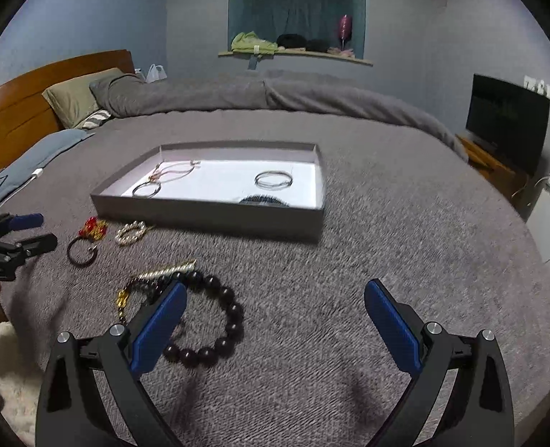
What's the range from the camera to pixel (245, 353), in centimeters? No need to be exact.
~14 cm.
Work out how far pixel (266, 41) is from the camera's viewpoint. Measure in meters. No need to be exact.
~1.73 m.
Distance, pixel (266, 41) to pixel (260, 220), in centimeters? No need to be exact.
~243 cm.
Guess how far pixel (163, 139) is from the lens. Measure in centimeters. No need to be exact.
~51 cm.
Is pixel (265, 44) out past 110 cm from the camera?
Yep.
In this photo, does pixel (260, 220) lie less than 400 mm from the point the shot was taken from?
Yep.
